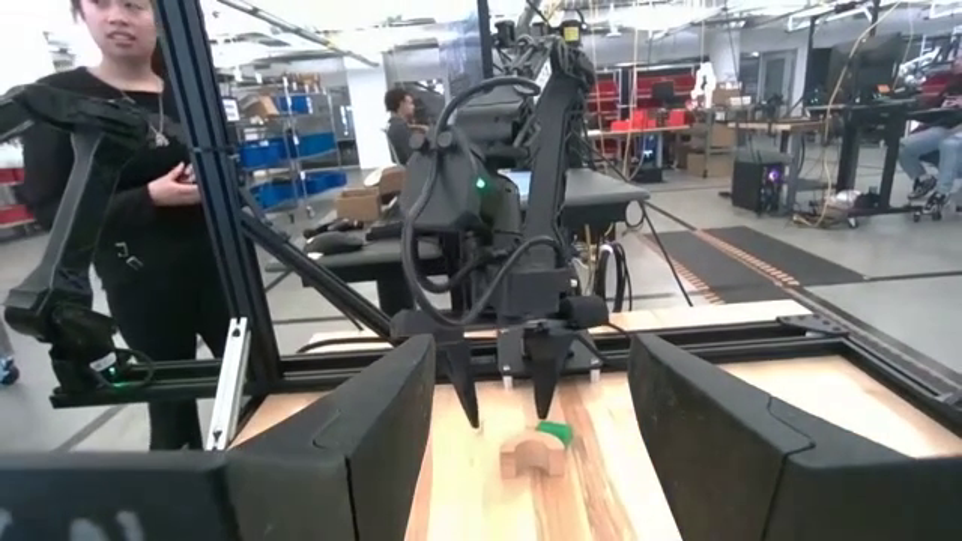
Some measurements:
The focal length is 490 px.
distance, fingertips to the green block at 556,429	404 mm
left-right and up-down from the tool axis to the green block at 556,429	59 mm right, 260 mm down
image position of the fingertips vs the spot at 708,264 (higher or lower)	lower
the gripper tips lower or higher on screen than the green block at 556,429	higher
